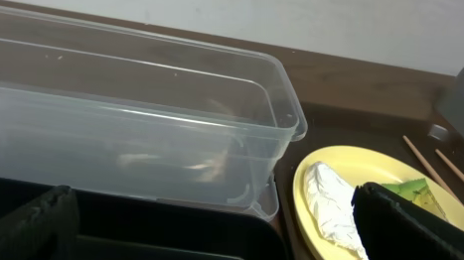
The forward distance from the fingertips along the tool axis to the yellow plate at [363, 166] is 22 cm.
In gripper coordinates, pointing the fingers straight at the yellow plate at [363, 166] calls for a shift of 17 cm right and 17 cm down.
